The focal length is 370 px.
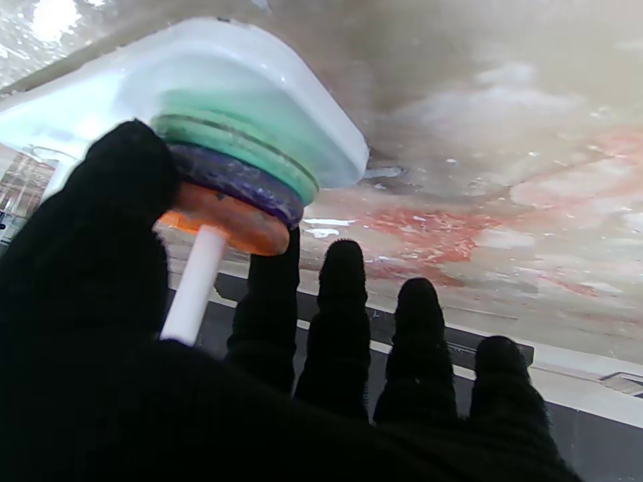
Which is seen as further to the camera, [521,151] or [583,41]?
[521,151]

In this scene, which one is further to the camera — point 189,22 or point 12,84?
point 12,84

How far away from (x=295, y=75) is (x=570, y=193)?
9.8 cm

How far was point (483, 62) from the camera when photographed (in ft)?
0.254

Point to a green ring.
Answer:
(244, 143)

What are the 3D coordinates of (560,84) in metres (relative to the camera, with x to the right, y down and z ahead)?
(0.051, -0.034, 0.079)

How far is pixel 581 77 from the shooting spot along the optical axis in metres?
0.076

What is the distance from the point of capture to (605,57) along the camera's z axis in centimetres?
7.0

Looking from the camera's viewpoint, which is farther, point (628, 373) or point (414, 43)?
point (628, 373)

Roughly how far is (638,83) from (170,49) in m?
0.102

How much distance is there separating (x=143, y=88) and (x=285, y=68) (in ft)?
0.147

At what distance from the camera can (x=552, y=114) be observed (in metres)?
0.089

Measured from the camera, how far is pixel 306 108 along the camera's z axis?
0.306 feet

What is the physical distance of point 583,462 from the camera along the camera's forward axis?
40.6cm

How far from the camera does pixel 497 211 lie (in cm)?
14.7

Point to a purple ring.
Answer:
(237, 181)

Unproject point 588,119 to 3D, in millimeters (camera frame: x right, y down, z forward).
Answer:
(64, -29, 88)

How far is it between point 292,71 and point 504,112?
0.054 metres

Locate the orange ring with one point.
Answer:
(231, 223)

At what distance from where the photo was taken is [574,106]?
0.085 m
